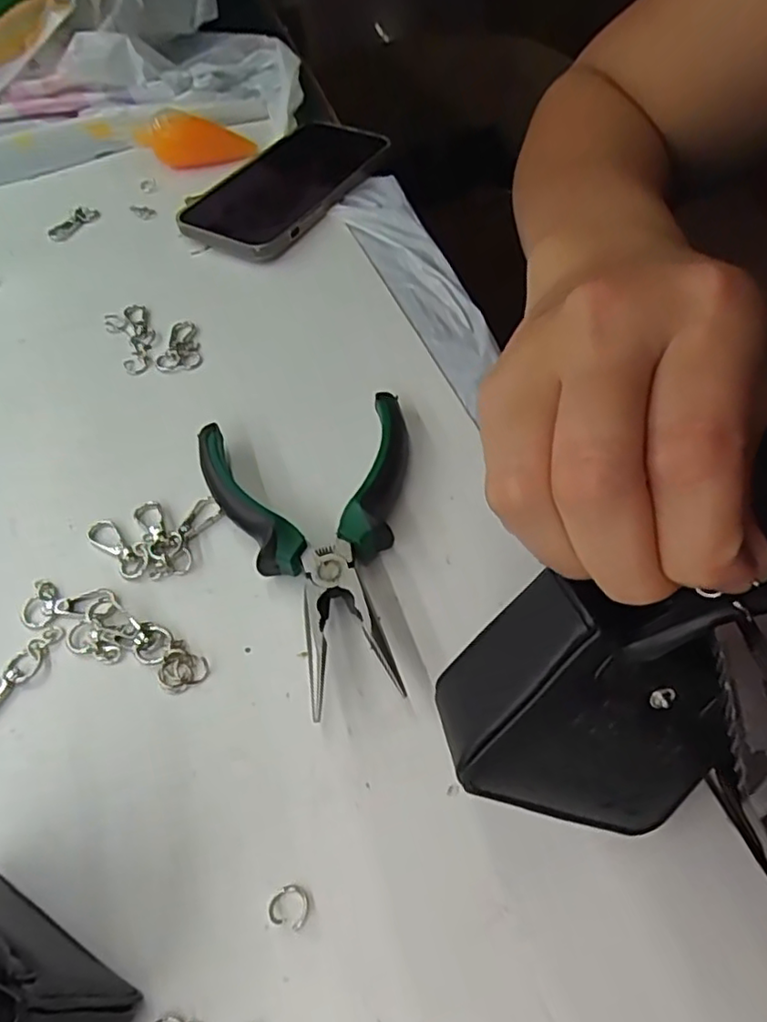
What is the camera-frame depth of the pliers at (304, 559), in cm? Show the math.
Edge pixels: (396, 396), (396, 686)
Actual size across the line of sight ≈ 12.4 cm
Size in the image = 686 - 396 = 290 px
Focal length ≈ 650 px
Distance from the camera = focal length × actual size / size in the image = 650 × 12.4 / 290 = 27.8 cm
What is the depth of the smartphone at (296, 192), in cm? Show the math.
Edge pixels: (211, 247), (373, 133)
Actual size across the line of sight ≈ 13.8 cm
Size in the image = √((373 - 211)² + (247 - 133)²) = 198 px
Distance from the camera = focal length × actual size / size in the image = 650 × 13.8 / 198 = 45.3 cm
